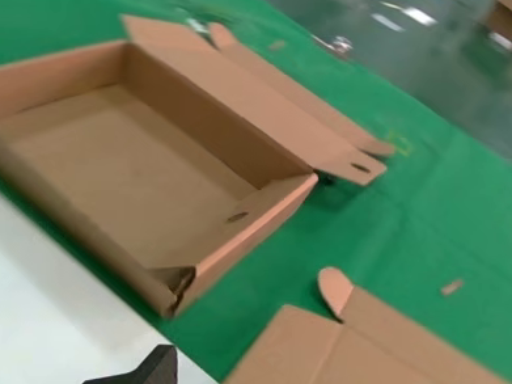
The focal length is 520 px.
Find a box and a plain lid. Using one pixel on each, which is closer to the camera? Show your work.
Box: pixel (362, 380), depth ~ 37.0 cm
Plain lid: pixel (170, 42), depth ~ 57.7 cm
Depths: 37.0 < 57.7
Closer: box
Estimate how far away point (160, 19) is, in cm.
68.9
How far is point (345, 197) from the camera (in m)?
0.55
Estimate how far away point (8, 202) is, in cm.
37.1
